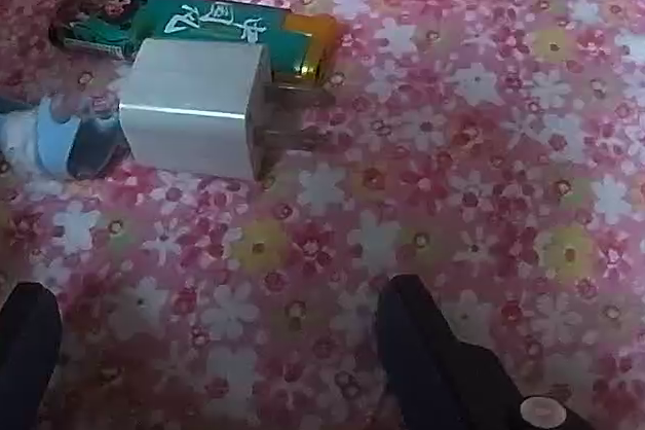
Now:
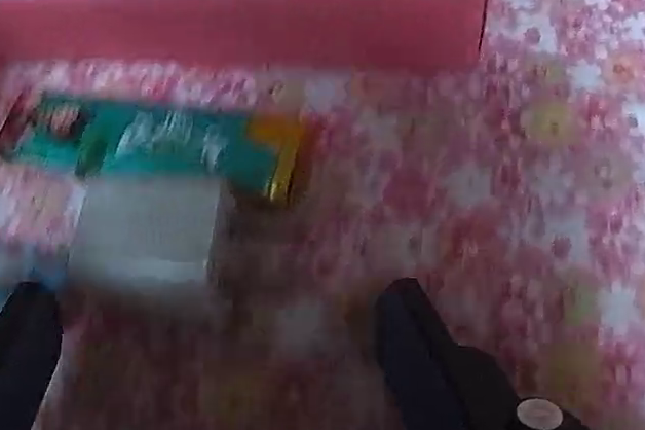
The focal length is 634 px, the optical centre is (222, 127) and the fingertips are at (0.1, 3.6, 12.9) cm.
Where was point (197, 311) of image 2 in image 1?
[228, 170]
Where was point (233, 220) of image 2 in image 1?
[267, 91]
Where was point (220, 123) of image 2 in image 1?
[259, 14]
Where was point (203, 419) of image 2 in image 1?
[227, 263]
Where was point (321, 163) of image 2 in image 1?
[346, 56]
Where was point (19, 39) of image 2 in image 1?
out of view
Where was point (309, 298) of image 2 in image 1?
[330, 164]
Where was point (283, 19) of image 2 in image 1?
out of view
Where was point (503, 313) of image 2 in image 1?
[505, 193]
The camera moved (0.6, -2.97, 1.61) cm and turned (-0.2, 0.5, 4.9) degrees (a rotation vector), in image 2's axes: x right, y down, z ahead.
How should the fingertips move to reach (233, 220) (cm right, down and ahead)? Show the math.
Same point in image 1: (267, 91)
Lens distortion: small
With the camera's turn undone = (267, 91) rotated by (0.2, -0.5, -4.9) degrees = (258, 85)
Disparity in y = 85 - 220 = -135 px
Pixels from centre = 85 - 127 = -42 px
Depth = (focal length * move down - pixels from centre * move ahead) / disparity = (634 * (-2.97) - (-42) * 1.61) / (-135) = (-1882.98 - (-67.62)) / (-135) = -1815.36 / (-135) = 13.4 cm
Right of the camera = (x - centre x) * depth / focal length = (233 - 222) * 13.4 / 634 = 0.2 cm
Down from the camera = (y - centre y) * depth / focal length = (220 - 127) * 13.4 / 634 = 2.0 cm
Offset = (right, down, depth) - fingertips = (0.2, 2.0, 13.4) - (0.1, 3.6, 12.9) = (0.1, -1.6, 0.5) cm
Between the fingers? maybe
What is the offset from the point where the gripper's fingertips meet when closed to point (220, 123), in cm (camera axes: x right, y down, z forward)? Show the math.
Same point in image 1: (259, 14)
Lens distortion: small
With the camera's turn undone = (259, 14) rotated by (0.2, -0.5, -4.9) degrees = (244, 9)
Disparity in y = 9 - 123 = -114 px
Pixels from centre = 9 - 127 = -118 px
Depth = (focal length * move down - pixels from centre * move ahead) / disparity = (634 * (-2.97) - (-118) * 1.61) / (-114) = (-1882.98 - (-189.98)) / (-114) = -1693 / (-114) = 14.9 cm
Right of the camera = (x - centre x) * depth / focal length = (220 - 222) * 14.9 / 634 = 0.0 cm
Down from the camera = (y - centre y) * depth / focal length = (123 - 127) * 14.9 / 634 = -0.1 cm
Offset = (right, down, depth) - fingertips = (0.0, -0.1, 14.9) - (0.1, 3.6, 12.9) = (-0.1, -3.7, 2.0) cm
Between the fingers? no
